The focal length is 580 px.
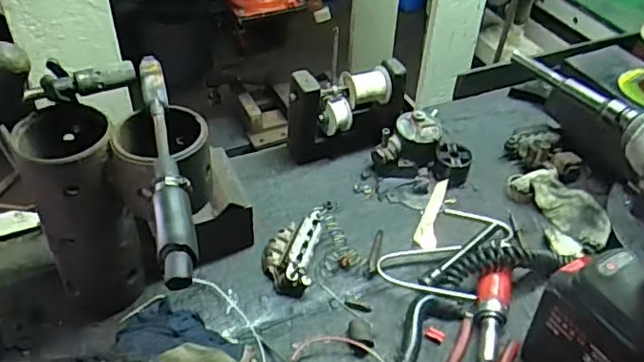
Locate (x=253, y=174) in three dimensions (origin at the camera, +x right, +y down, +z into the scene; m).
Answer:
(-0.100, -0.010, 0.845)

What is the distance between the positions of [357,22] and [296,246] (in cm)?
80.5

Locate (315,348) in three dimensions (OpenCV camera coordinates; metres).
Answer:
(-0.007, 0.186, 0.649)

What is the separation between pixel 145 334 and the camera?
1.982ft

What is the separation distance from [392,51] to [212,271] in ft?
2.880

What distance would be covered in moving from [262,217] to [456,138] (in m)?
0.358

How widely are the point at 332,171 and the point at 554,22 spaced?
39.40 inches

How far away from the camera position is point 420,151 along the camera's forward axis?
33.43 inches

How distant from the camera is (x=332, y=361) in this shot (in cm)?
64.1

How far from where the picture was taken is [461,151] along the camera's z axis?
2.798 ft

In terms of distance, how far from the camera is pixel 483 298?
679 millimetres

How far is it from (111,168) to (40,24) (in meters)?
0.328

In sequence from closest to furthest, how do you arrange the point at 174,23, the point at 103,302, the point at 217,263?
the point at 103,302, the point at 217,263, the point at 174,23

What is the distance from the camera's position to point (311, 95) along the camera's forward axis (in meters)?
0.774

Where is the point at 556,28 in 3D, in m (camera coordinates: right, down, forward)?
(0.624, -0.407, 1.527)

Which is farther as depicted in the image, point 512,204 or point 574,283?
point 512,204

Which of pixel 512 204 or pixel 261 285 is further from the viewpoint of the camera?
pixel 512 204

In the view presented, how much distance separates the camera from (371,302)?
2.284 feet

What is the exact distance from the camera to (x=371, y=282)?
2.343 feet

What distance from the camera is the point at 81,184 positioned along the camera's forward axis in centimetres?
54.1

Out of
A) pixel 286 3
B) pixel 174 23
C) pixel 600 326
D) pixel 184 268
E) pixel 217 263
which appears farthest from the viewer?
pixel 174 23

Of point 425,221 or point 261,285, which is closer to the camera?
point 261,285

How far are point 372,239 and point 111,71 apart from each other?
395 millimetres
